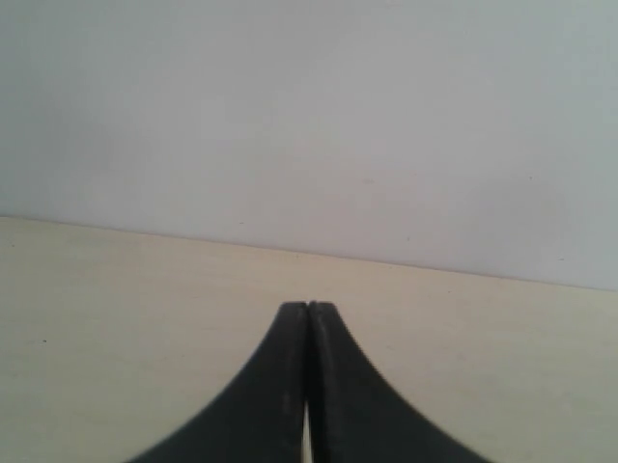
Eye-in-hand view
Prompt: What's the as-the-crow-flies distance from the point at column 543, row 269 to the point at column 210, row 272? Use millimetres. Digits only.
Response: 514

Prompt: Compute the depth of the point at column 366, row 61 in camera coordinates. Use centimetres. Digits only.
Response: 61.0

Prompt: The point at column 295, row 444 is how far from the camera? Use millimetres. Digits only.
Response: 62

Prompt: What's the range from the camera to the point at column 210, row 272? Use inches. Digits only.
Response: 23.9

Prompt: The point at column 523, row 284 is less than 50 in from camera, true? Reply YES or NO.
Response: YES

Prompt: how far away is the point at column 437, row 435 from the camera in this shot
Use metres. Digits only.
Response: 0.066

